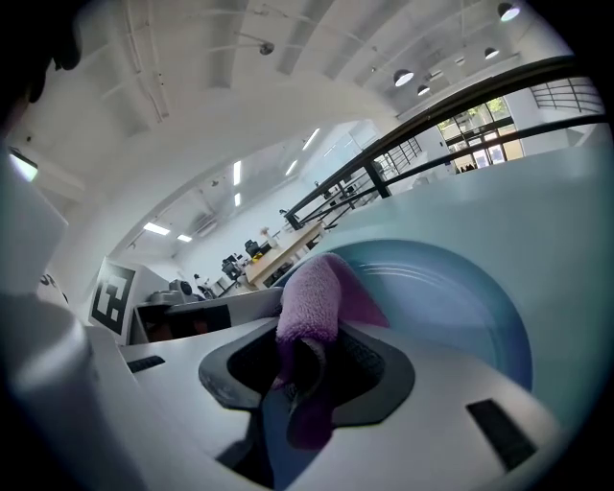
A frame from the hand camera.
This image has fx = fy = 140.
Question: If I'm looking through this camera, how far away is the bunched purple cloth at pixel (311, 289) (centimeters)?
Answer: 9.5 centimeters.

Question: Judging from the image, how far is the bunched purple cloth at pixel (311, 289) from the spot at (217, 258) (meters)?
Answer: 6.113 meters.

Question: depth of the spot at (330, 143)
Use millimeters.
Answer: 5006 millimeters.

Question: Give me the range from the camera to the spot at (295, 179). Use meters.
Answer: 6.241 meters.

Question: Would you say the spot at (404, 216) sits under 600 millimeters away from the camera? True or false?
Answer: True.

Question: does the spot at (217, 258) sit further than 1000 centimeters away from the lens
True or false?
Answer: False.

